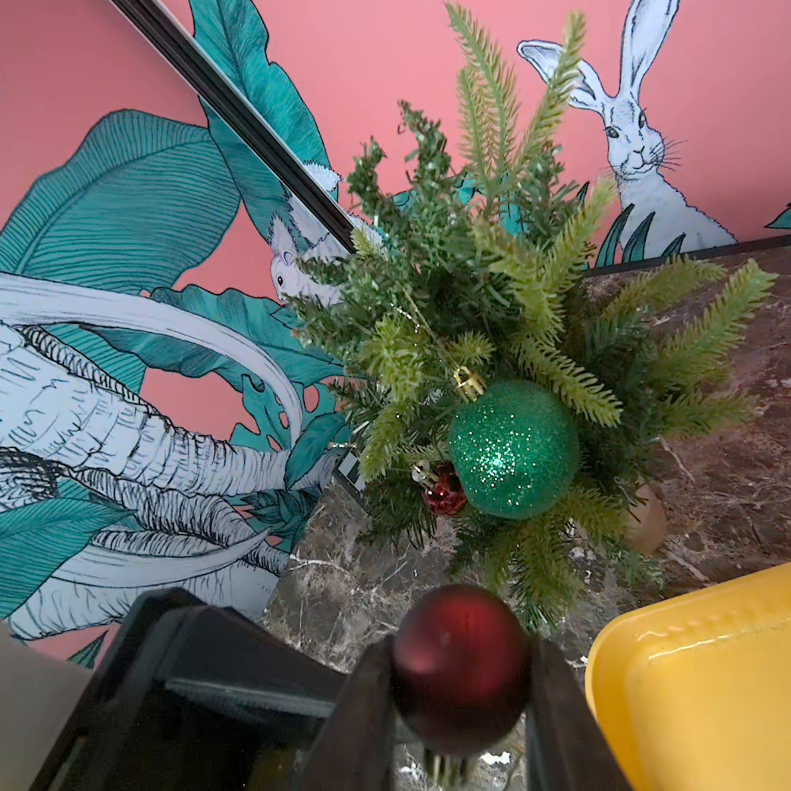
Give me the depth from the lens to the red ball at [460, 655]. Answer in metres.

0.078

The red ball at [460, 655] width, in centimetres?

2.5

